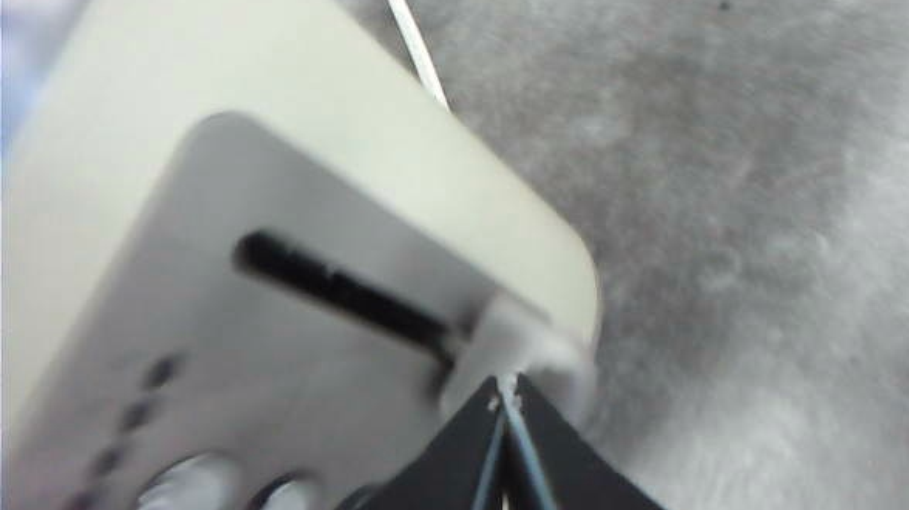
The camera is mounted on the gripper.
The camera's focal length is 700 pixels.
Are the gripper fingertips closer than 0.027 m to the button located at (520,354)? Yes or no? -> No.
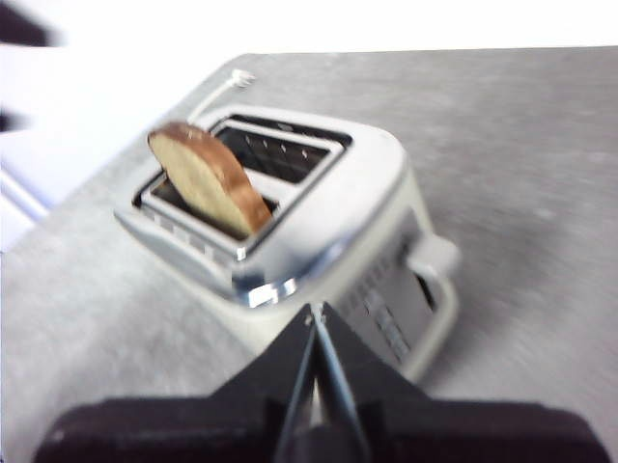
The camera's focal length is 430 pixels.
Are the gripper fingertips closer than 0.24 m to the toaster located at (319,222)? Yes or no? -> Yes.
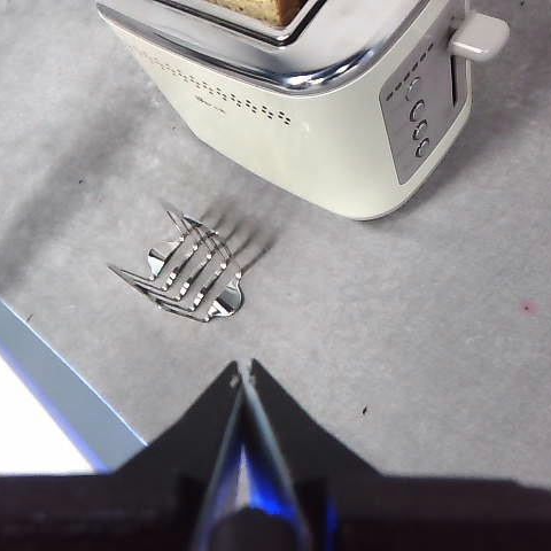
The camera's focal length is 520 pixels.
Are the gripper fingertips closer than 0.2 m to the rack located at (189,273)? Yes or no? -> No.
